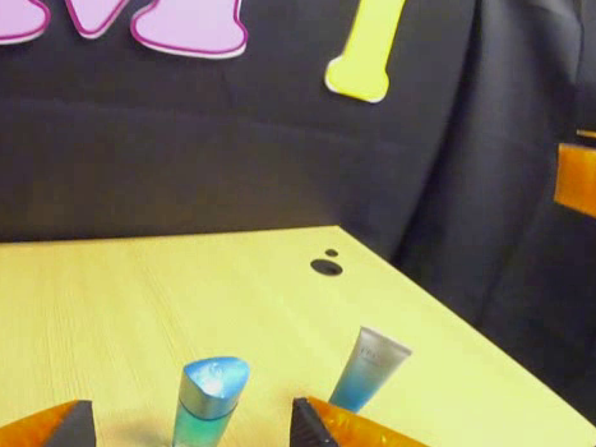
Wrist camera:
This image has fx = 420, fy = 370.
Input: Is the point at (157, 157) less than 20cm away from where the picture was taken?
Options: Yes | No
Output: No
Input: Is the point at (357, 17) more distant from the camera than 120cm?
Options: Yes | No
Output: No
Input: Guess how far the point at (280, 243) is from the lens.
Options: 35.3cm | 71.5cm | 144.8cm
Output: 71.5cm
